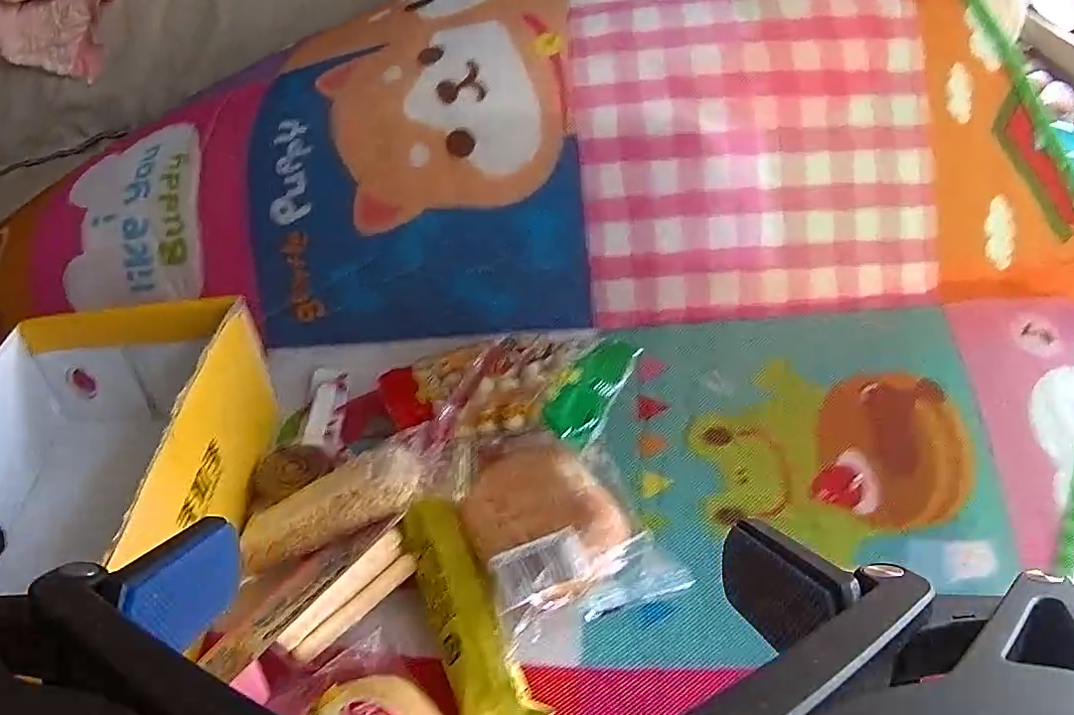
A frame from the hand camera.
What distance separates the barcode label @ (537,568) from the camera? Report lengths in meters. ~0.264m.
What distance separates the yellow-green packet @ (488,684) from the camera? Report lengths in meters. ~0.248m.
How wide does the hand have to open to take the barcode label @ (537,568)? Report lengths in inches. ~0.9in.
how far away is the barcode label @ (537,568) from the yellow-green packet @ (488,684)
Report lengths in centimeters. ~4.7cm.
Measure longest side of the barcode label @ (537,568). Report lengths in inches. ~1.3in.
